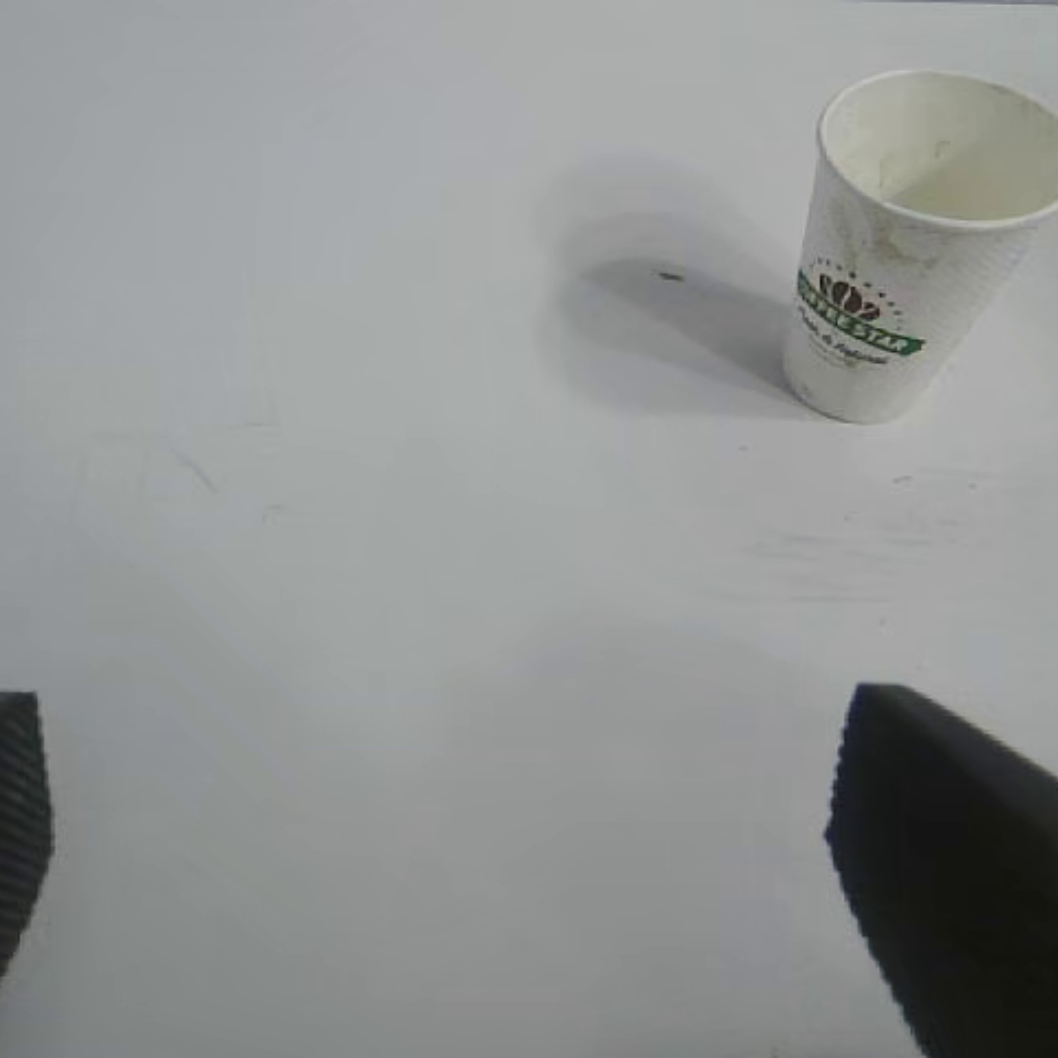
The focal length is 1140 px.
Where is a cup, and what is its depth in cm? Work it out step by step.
Position in the image: (946, 166)
Edges: (818, 172), (986, 301)
Span in the image = sqrt((986 - 818)^2 + (301 - 172)^2) = 212 px
Physical span ≈ 7.6 cm
Distance from the camera = focal length * physical span / span in the image = 1140 * 7.6 / 212 = 40.9 cm
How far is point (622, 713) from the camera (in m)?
0.394
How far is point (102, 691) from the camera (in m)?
0.400
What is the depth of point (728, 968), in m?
0.347
